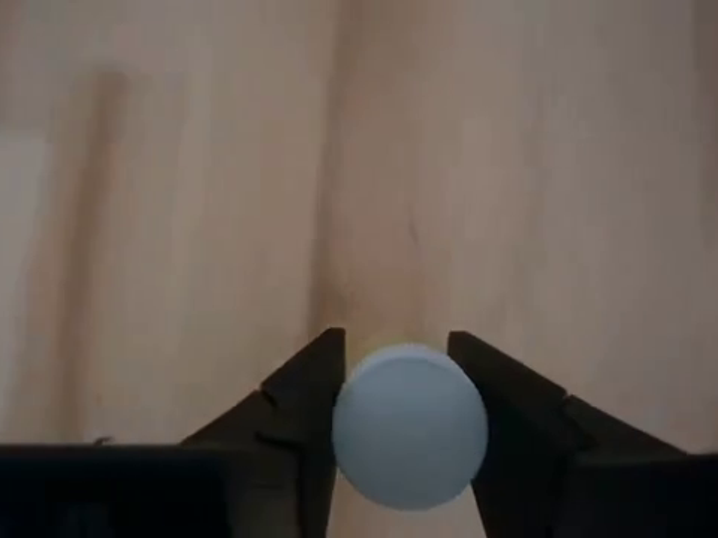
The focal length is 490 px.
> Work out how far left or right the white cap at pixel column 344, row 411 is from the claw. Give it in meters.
0.012 to the left
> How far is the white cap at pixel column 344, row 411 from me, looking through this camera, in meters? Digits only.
0.080
